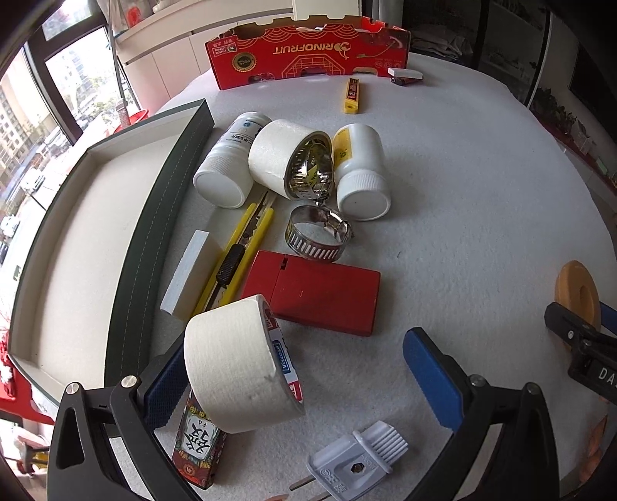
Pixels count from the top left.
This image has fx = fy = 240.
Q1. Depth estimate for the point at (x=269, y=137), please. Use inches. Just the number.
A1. 4.8

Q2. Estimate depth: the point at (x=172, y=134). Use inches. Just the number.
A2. 8.4

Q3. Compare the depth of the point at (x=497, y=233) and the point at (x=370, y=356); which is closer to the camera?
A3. point at (x=370, y=356)

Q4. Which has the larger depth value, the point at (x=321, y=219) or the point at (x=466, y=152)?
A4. point at (x=466, y=152)

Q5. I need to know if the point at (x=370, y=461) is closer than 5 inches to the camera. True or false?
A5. true

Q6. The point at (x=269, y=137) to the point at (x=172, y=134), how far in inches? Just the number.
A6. 6.9

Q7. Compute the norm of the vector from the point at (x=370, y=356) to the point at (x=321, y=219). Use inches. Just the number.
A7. 3.2

